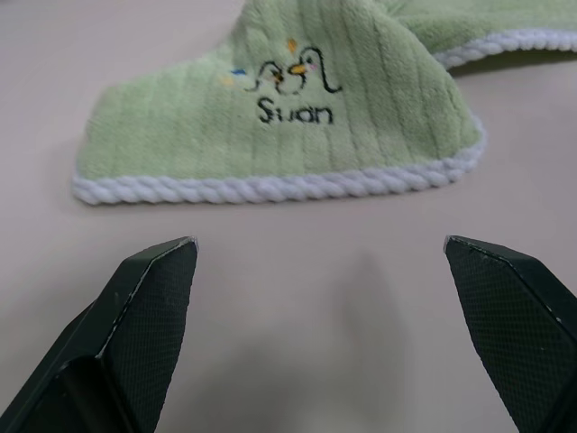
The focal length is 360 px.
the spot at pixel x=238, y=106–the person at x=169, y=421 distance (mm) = Not in the image
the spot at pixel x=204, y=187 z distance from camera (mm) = 154
